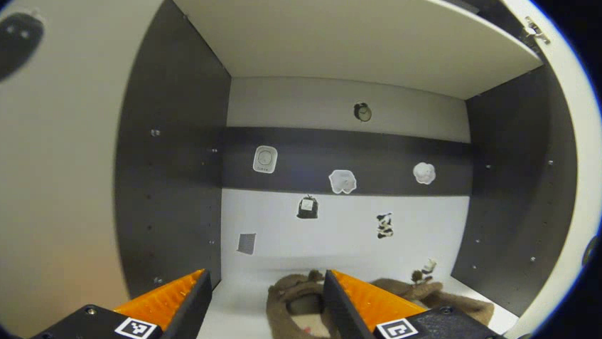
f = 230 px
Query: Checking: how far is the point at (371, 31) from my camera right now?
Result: It's roughly 23.7 centimetres from the lens.
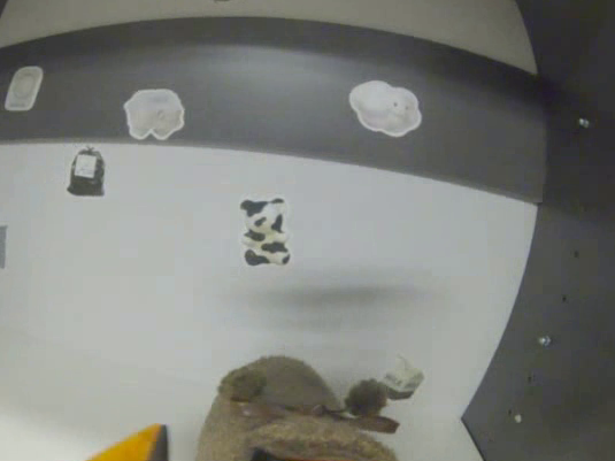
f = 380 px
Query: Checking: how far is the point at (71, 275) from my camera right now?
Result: It's roughly 25.9 centimetres from the lens.
